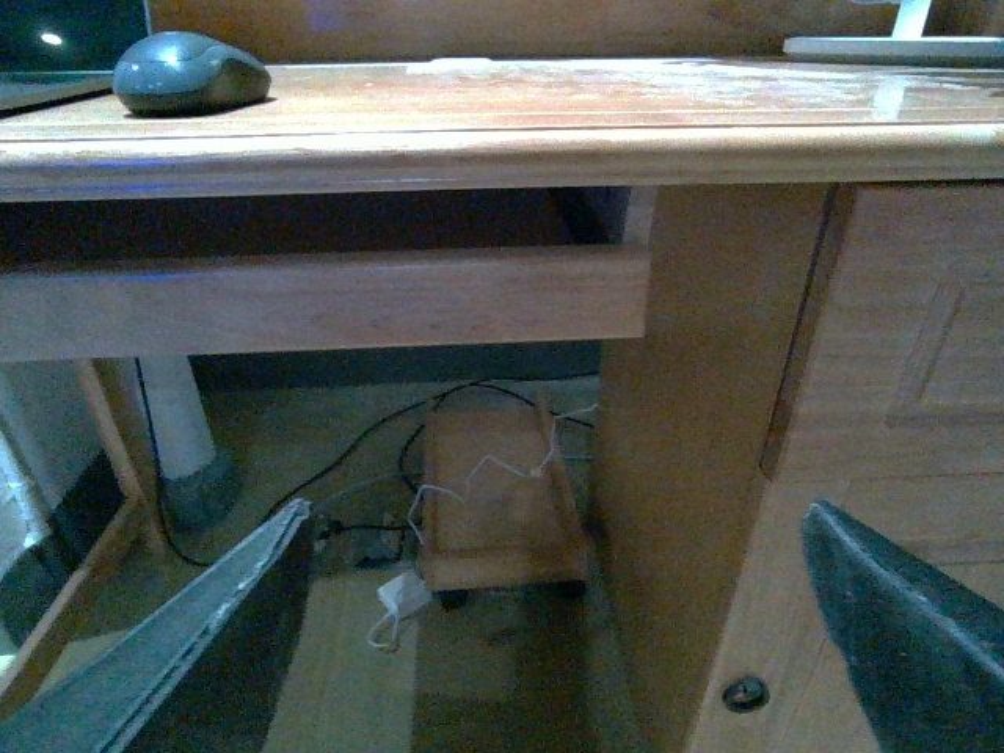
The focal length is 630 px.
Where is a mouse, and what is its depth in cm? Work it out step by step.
Pixel: (176, 71)
Endpoints: (113, 73), (267, 73)
Apparent size = 267 - 113 = 154 px
Real size: about 8.6 cm
Depth = focal length * real size / apparent size = 630 * 8.6 / 154 = 35.2 cm
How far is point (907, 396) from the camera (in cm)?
39.5
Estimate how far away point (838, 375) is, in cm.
38.5
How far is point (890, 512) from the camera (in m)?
0.45
